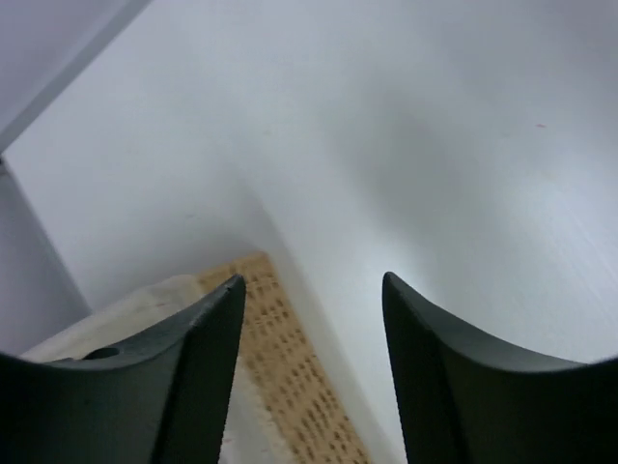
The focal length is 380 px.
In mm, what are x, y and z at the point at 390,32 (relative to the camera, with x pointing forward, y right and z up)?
(359, 73, 192)

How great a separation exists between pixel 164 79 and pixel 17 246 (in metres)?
0.300

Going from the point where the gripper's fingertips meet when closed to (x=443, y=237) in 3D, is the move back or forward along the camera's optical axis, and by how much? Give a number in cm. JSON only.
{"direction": "forward", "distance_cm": 21.4}

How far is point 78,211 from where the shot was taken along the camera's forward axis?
480mm

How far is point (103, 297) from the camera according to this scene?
1.578 feet

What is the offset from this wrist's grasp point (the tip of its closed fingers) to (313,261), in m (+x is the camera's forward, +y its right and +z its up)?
(0.252, 0.001, -0.011)

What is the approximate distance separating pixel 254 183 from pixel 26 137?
335 mm

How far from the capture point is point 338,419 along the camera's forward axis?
15.31 inches

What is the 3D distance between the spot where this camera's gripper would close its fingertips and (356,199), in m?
0.244

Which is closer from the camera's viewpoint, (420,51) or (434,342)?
(434,342)

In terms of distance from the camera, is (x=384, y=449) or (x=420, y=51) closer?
(x=420, y=51)

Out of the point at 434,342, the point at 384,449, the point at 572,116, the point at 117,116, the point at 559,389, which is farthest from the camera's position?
the point at 117,116

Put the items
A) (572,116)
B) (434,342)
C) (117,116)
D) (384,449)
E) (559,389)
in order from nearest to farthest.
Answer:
1. (559,389)
2. (434,342)
3. (572,116)
4. (384,449)
5. (117,116)

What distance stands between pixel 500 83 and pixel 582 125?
0.256 ft

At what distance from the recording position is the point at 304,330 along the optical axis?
1.340 feet

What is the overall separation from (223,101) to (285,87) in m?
0.072

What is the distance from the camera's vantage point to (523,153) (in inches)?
13.32

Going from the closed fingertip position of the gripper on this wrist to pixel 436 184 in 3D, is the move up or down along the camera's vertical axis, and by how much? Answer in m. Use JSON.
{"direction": "up", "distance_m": 0.066}

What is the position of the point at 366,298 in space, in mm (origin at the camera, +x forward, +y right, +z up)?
(390, 53, -66)

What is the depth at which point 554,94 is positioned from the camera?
32.8 cm

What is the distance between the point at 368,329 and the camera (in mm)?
392

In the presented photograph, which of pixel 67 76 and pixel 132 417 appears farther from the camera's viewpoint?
pixel 67 76

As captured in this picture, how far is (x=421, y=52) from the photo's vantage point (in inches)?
13.92

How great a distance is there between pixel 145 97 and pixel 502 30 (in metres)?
0.381

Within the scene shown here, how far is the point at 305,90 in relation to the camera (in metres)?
0.387

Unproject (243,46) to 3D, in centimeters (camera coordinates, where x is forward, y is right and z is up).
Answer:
(40.0, -7.5, 19.9)

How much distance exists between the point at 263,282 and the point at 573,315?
0.951 feet
